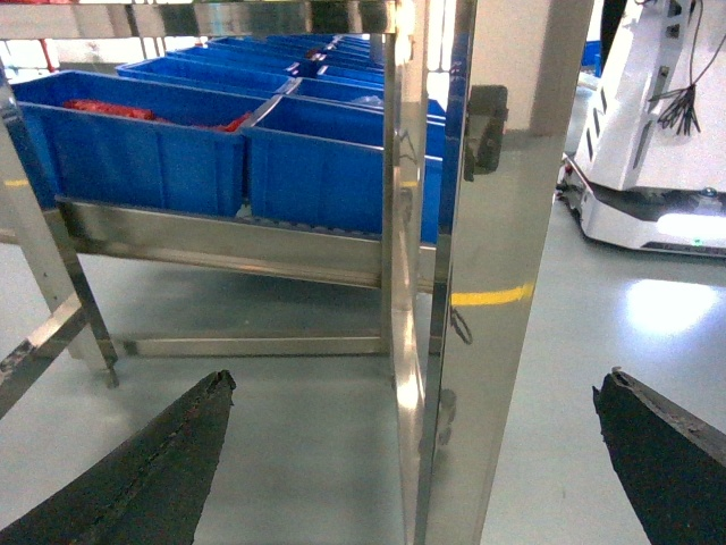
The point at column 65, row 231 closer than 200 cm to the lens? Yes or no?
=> yes
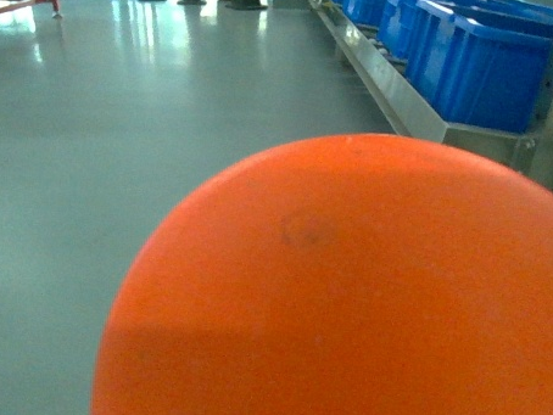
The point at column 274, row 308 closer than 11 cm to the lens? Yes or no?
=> yes
